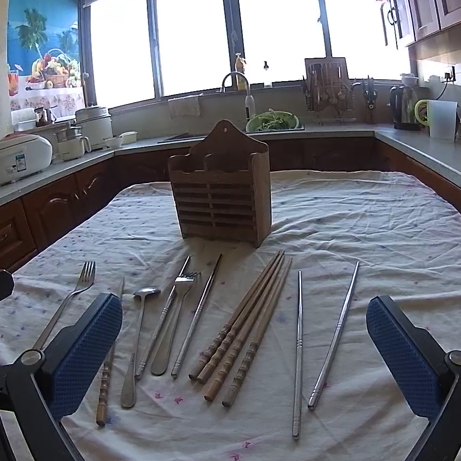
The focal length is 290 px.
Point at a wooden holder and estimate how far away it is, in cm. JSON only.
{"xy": [221, 193], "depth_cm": 43.4}
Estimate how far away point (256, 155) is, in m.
0.408
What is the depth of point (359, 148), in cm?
133.4
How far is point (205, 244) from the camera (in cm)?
46.3
